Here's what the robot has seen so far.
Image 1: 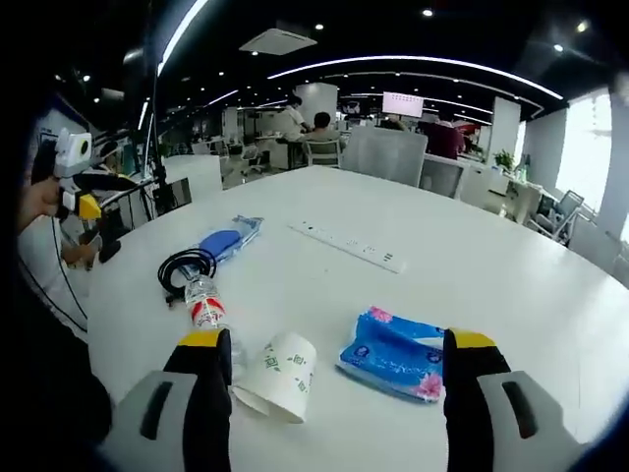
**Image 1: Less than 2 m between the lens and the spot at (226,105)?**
no

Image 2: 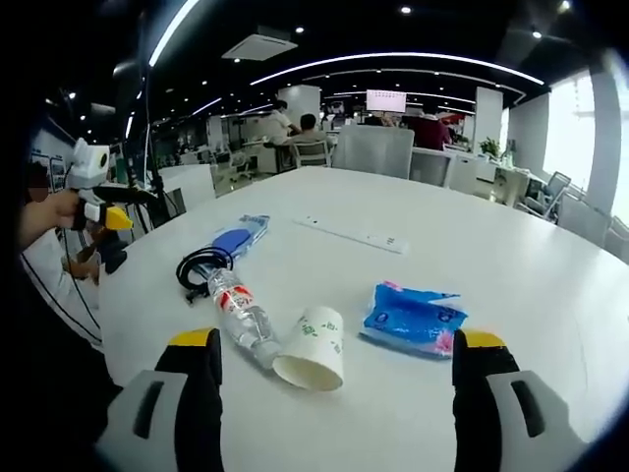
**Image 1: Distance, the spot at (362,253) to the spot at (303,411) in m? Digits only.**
0.33

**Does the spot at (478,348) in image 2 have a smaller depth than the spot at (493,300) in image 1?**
yes

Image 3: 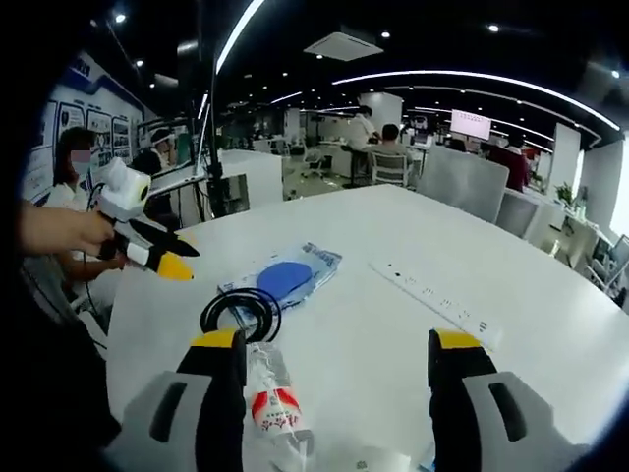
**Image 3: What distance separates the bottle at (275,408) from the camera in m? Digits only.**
0.14

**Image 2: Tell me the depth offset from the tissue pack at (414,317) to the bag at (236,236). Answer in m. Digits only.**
0.22

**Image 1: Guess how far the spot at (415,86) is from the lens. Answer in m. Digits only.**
4.14

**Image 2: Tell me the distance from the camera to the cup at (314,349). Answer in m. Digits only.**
0.17

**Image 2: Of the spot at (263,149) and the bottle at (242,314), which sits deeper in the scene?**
spot at (263,149)

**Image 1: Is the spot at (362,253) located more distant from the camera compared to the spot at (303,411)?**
yes

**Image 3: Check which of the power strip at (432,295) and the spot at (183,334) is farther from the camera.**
power strip at (432,295)

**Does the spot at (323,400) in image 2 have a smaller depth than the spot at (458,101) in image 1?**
yes

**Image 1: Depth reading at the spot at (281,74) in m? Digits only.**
3.90

